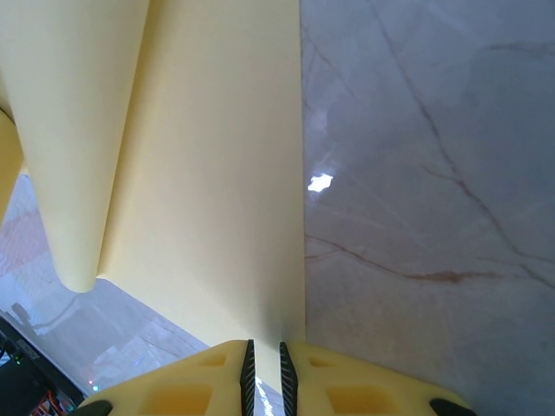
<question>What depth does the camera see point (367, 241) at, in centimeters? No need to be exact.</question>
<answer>About 6 cm</answer>
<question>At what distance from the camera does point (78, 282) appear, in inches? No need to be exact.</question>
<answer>About 5 in</answer>
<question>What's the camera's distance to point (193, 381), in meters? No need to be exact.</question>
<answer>About 0.07 m</answer>
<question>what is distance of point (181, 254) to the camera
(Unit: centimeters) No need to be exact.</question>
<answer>About 10 cm</answer>
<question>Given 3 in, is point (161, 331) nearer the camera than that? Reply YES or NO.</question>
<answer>NO</answer>
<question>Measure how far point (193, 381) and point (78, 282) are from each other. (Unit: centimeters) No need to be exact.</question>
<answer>About 8 cm</answer>
